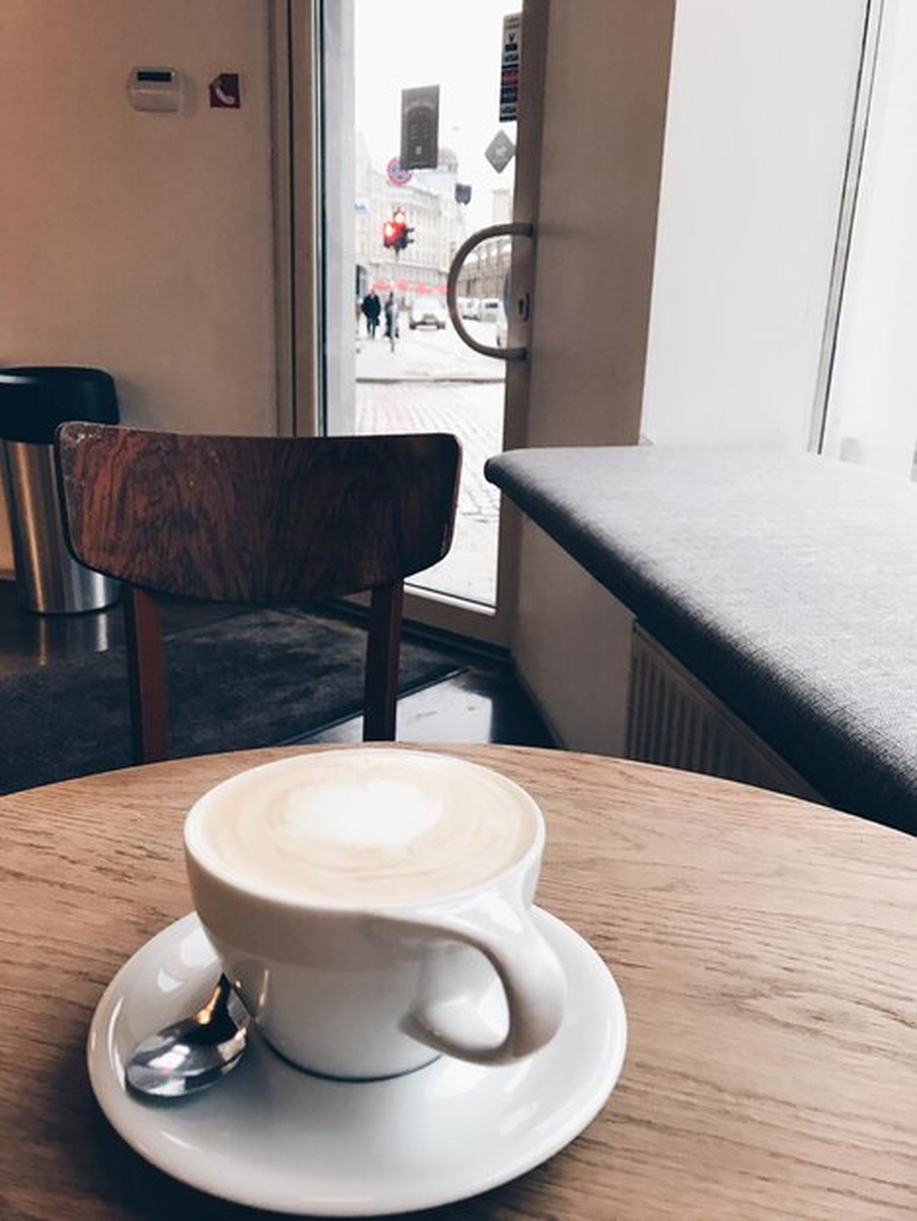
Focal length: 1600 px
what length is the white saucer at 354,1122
14.0 centimeters, roughly.

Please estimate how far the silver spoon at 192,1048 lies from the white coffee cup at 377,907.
Just about 8.2 centimeters.

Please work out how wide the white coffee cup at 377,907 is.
About 9.7 centimeters.

